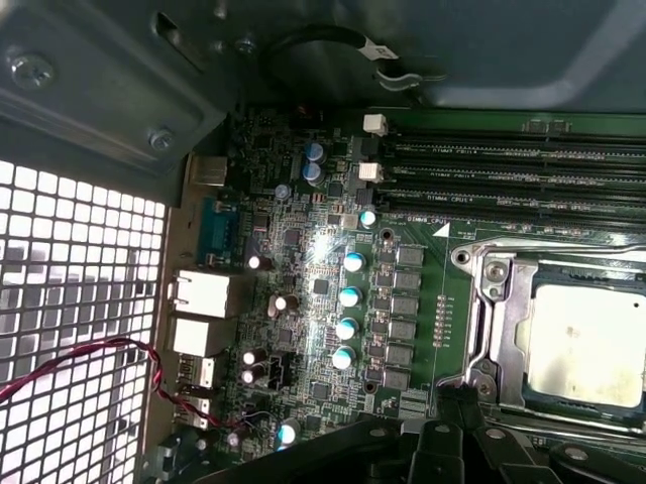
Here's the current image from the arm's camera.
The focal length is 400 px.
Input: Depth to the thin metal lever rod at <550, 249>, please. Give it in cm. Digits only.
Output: 15.6
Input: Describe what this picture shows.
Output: A black gripper reaches over a green computer motherboard with a processor in a metal socket frame, dark memory slots, and a metal grille to the left.
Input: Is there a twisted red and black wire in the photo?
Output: Yes, on the left
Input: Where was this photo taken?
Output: Inside an open computer case
